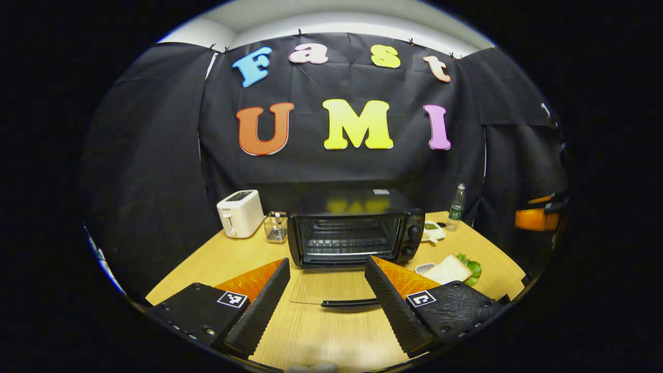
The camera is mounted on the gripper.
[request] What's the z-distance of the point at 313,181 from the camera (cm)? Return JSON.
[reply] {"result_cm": 72.5}
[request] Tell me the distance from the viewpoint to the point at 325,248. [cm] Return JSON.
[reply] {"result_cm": 43.1}
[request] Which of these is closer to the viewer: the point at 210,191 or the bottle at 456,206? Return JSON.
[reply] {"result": "bottle at 456,206"}
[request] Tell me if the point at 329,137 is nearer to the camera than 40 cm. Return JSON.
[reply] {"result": false}
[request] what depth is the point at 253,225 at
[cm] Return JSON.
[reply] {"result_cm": 56.3}
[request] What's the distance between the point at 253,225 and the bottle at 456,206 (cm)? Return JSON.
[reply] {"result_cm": 76.4}
